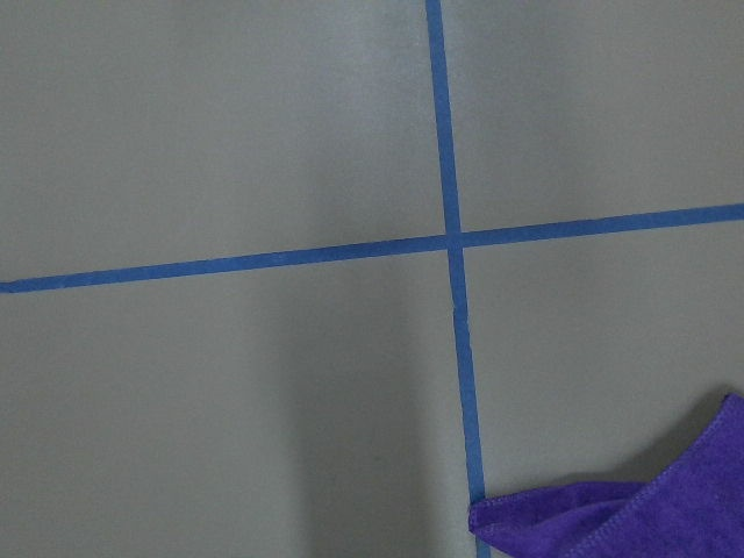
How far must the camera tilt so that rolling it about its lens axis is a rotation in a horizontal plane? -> around 9°
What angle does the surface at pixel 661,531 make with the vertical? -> around 81°
